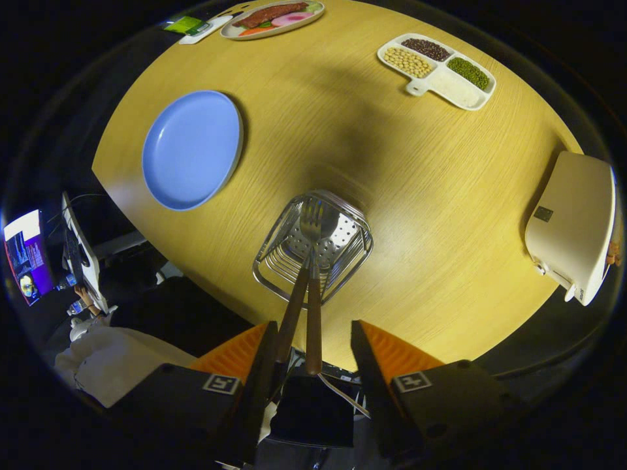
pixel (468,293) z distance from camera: 233 mm
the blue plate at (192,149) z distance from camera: 259 mm
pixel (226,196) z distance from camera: 272 mm
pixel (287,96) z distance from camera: 218 mm
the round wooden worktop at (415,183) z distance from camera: 217 mm
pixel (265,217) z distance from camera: 270 mm
